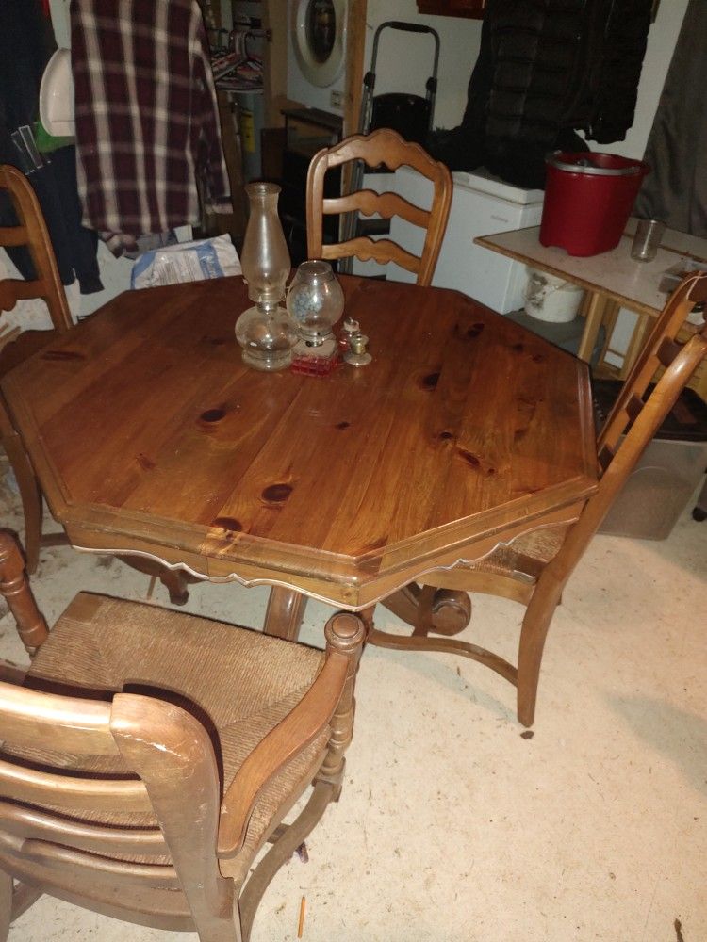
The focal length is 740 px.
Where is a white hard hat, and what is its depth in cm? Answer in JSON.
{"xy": [57, 95], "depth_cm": 249.3}
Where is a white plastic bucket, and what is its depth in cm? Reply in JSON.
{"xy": [551, 298], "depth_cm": 336.4}
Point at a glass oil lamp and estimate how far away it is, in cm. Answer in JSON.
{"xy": [266, 285], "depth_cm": 190.0}
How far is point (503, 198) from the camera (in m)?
3.218
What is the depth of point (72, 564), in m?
2.511
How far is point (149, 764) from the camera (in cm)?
96.8
